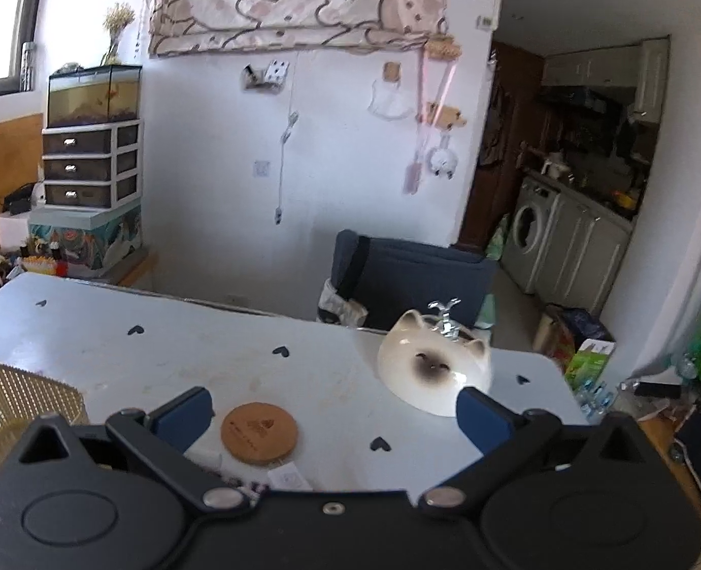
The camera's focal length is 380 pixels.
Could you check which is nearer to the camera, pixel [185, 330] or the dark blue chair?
pixel [185, 330]
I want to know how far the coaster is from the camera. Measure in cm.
43.1 cm
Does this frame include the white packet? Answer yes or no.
yes
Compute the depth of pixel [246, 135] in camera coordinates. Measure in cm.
113.1 cm
